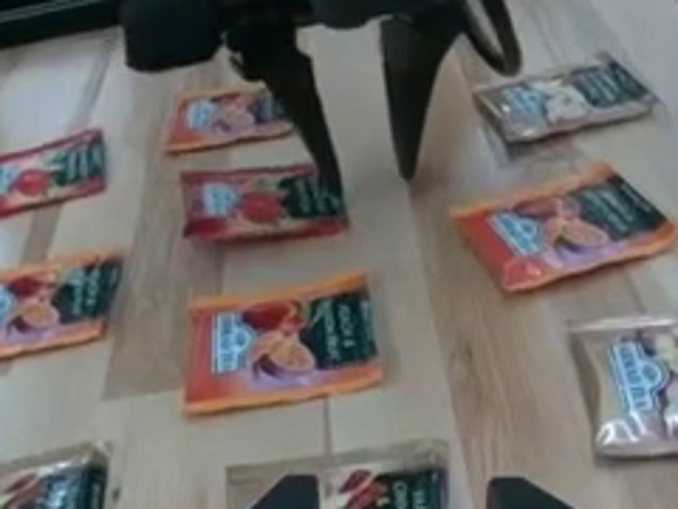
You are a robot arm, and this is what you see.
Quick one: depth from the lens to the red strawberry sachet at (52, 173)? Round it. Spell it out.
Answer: Fifty-one centimetres
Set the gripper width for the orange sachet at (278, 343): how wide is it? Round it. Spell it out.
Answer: Seven centimetres
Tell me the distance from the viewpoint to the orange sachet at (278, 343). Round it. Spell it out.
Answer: Thirty-six centimetres
